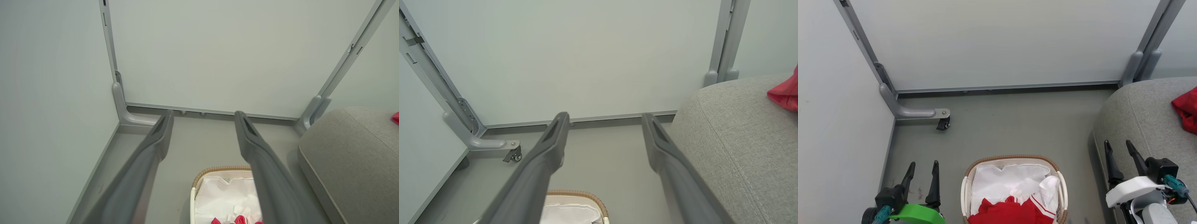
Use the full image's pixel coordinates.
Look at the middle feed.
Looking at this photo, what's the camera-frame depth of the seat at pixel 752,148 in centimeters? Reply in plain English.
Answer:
Looking through the camera, the seat at pixel 752,148 is about 23.5 centimetres away.
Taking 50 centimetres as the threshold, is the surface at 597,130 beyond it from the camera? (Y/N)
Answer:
Y
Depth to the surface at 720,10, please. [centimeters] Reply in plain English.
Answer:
The estimated depth of the surface at 720,10 from the camera is 50.3 centimetres.
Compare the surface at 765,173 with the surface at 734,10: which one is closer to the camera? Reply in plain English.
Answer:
Measured from the camera, the closer of the surface at 765,173 and the surface at 734,10 is the surface at 765,173.
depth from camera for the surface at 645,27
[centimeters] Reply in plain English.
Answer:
The distance from the camera to the surface at 645,27 is 54.5 centimetres.
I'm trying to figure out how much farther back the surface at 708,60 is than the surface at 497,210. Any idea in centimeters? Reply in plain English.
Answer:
The extra depth of the surface at 708,60 over the surface at 497,210 is 53.5 centimetres.
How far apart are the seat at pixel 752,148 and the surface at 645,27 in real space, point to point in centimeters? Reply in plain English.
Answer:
The actual distance between the seat at pixel 752,148 and the surface at 645,27 is close to 44.0 centimetres.
